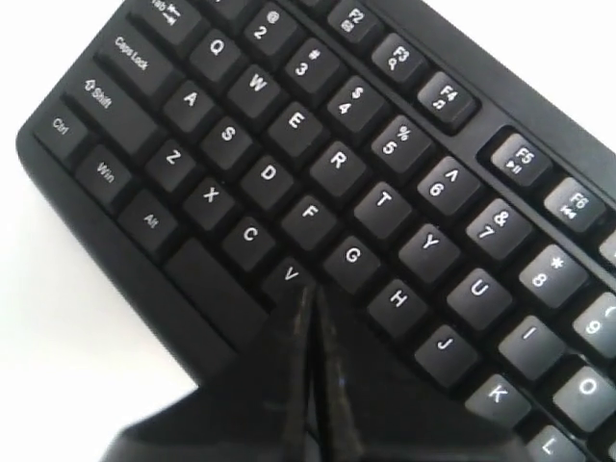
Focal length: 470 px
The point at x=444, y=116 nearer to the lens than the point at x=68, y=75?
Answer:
yes
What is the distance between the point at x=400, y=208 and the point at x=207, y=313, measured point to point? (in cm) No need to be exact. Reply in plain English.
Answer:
Just about 7cm.
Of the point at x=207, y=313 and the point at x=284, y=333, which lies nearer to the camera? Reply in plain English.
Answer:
Pretty sure it's the point at x=284, y=333.
